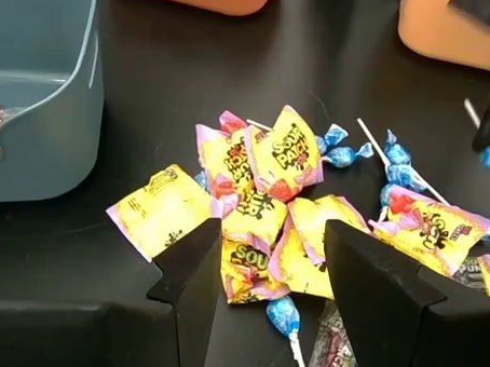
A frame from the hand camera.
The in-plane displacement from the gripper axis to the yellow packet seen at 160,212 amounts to 8 centimetres left and 7 centimetres down.
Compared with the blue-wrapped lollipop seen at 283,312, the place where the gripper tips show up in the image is higher.
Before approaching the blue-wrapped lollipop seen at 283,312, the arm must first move 2 centimetres right and 12 centimetres down.
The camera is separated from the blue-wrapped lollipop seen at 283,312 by 24 centimetres.
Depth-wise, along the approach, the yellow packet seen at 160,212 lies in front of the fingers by 16 centimetres.
